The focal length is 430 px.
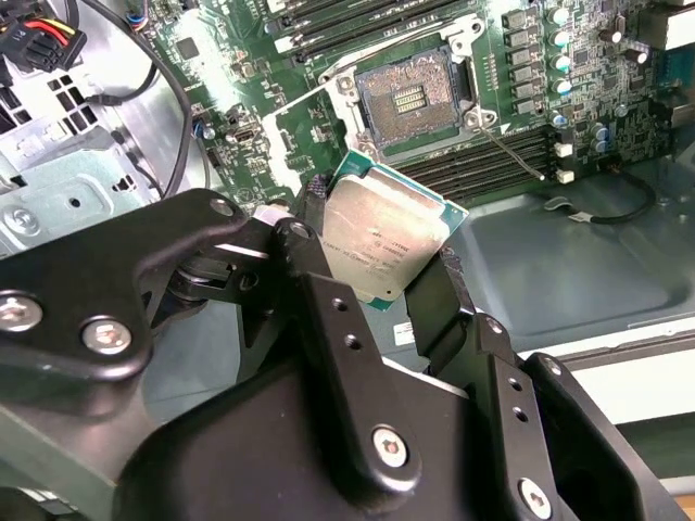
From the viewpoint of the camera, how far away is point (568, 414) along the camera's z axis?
4.02 inches

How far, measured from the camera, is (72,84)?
278mm

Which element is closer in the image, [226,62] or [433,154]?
[226,62]

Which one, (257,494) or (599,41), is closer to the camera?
(257,494)

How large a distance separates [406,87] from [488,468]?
0.793 feet

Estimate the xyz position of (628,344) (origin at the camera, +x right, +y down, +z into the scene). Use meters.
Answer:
(0.126, 0.039, 0.190)

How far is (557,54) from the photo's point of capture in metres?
0.257

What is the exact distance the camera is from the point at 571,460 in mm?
97

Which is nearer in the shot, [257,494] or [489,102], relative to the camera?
[257,494]

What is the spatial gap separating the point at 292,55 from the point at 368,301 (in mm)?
166

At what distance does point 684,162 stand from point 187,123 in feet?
0.961

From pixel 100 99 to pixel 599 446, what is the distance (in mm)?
332

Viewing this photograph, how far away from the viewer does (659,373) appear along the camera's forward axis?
0.198 meters

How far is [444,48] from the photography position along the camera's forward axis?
25.4cm

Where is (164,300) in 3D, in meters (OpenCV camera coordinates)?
(-0.043, 0.010, 0.101)

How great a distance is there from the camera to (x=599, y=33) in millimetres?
250

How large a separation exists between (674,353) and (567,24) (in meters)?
0.189

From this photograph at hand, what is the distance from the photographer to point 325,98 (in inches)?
10.88

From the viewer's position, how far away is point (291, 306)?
0.092 meters

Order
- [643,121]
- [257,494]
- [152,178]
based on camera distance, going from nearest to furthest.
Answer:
[257,494] < [643,121] < [152,178]

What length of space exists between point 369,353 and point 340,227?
0.072 m

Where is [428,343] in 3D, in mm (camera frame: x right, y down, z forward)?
(26, 28, 138)

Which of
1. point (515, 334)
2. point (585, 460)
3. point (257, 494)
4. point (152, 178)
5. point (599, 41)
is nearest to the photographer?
point (257, 494)
